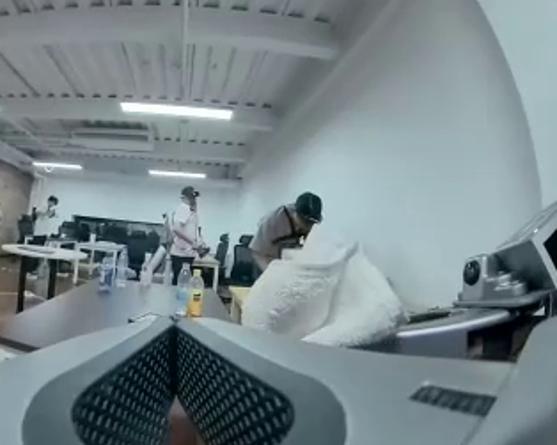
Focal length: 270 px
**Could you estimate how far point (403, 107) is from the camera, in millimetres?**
That's 1745 millimetres.

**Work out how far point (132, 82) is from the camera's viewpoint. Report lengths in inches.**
Roughly 98.2 inches from the viewpoint.

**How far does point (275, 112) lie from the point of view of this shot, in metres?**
Looks like 3.540 metres.

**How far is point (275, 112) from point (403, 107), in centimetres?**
Close to 212.3 centimetres.

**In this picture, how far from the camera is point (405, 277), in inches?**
69.6 inches.

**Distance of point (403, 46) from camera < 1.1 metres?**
no

